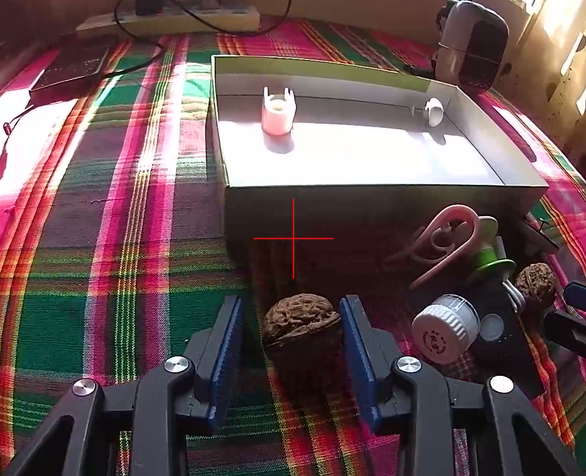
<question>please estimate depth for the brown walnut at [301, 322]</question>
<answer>11.1 centimeters.</answer>
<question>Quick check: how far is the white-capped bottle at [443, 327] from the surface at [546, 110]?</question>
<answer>84.7 centimeters.</answer>
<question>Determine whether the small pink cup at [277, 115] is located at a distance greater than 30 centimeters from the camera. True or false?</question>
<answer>False.</answer>
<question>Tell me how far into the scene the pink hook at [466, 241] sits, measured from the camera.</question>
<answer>14.1 centimeters.</answer>
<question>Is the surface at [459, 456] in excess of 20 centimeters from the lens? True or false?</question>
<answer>False.</answer>
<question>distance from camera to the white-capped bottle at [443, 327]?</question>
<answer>11.5 centimeters.</answer>
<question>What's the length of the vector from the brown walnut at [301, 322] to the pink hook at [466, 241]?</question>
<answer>9.3 centimeters.</answer>
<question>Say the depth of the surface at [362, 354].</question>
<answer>8.5 centimeters.</answer>
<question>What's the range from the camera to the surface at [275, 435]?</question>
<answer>10.1 centimeters.</answer>
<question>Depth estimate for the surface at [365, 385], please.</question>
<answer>7.7 centimeters.</answer>
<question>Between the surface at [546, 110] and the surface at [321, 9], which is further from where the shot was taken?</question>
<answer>The surface at [546, 110].</answer>
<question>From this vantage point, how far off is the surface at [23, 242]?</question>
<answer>12.4 centimeters.</answer>
